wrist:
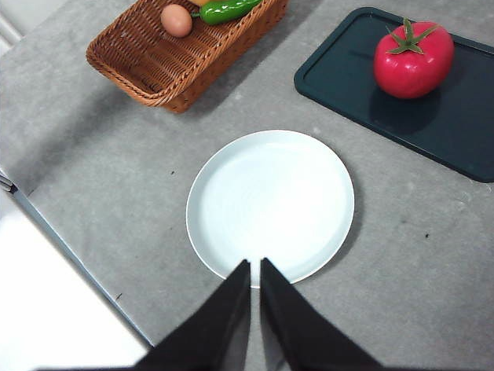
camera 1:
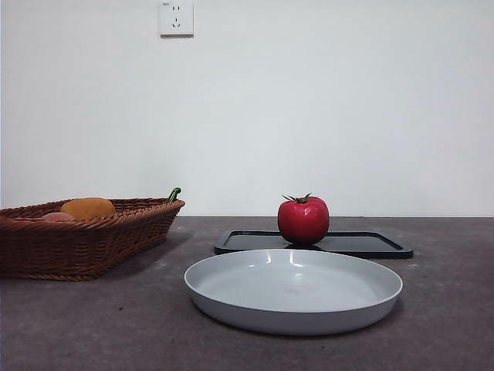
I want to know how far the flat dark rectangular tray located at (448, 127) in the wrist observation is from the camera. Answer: approximately 38.1 centimetres
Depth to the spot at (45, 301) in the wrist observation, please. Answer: approximately 42.1 centimetres
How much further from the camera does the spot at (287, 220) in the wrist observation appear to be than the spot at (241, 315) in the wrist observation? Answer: approximately 28.9 centimetres
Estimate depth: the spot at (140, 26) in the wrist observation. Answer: approximately 54.7 centimetres
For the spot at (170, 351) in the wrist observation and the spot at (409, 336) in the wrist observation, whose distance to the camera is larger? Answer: the spot at (409, 336) in the wrist observation
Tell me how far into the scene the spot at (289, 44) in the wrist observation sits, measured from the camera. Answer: approximately 50.5 centimetres
